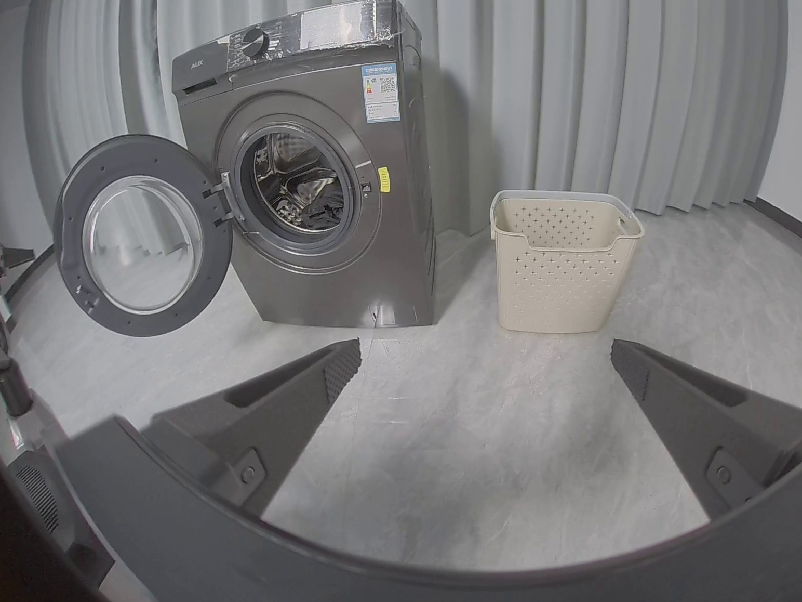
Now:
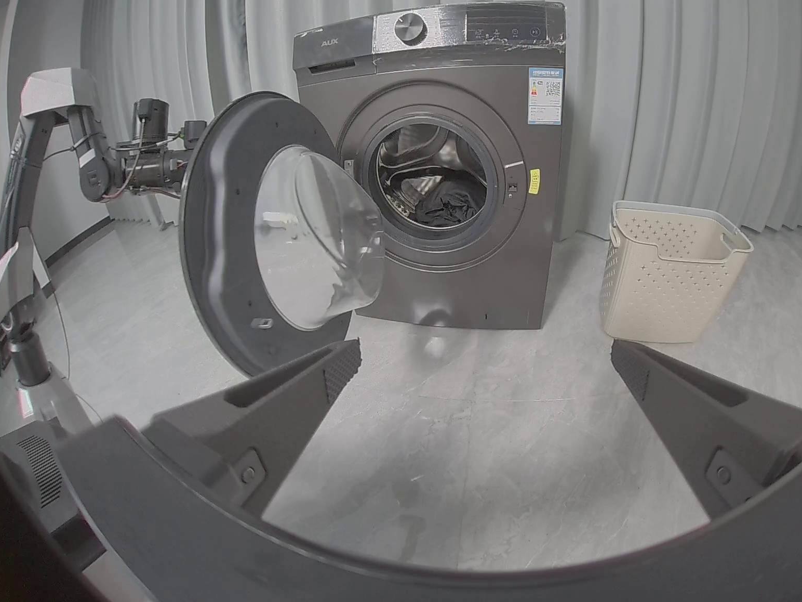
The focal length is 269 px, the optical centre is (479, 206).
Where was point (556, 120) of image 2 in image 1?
[395, 117]
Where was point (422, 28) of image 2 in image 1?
[264, 42]
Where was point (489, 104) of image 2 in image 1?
[330, 108]
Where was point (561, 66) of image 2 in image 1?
[393, 61]
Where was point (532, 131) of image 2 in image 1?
[373, 130]
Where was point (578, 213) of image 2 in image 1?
[487, 204]
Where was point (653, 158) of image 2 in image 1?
[559, 145]
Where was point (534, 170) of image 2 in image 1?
[382, 168]
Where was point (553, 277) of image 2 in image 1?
[456, 271]
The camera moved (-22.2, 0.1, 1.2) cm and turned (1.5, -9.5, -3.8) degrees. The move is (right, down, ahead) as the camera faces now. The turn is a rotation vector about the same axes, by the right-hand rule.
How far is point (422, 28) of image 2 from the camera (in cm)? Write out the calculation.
Match in image 1: (264, 42)
Lens distortion: too large to triangulate
Depth ≈ 44.7 cm
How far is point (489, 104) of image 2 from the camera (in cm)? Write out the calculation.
Match in image 1: (330, 108)
Lens distortion: too large to triangulate
Depth ≈ 51.5 cm
